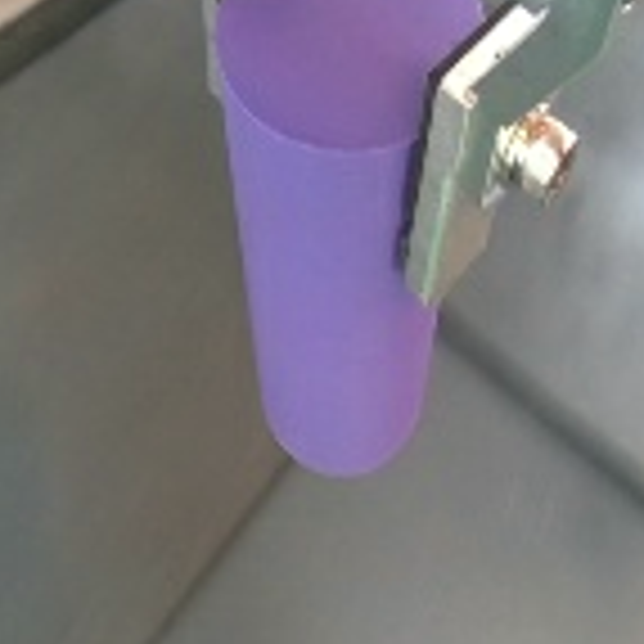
is the spot at column 137, row 38 closer than 71 cm to the camera
Yes.
The spot at column 101, row 605 — depth (cm)?
33.8 cm.
Which lies at the greater depth: the spot at column 407, row 150 or the spot at column 236, row 479?
The spot at column 236, row 479.
What is the depth value of the spot at column 358, row 272 (cm)?
14.5 cm.
Let me check the distance from the spot at column 407, row 150 to the spot at column 137, row 38. Report lengths in cm.
26.0 cm.
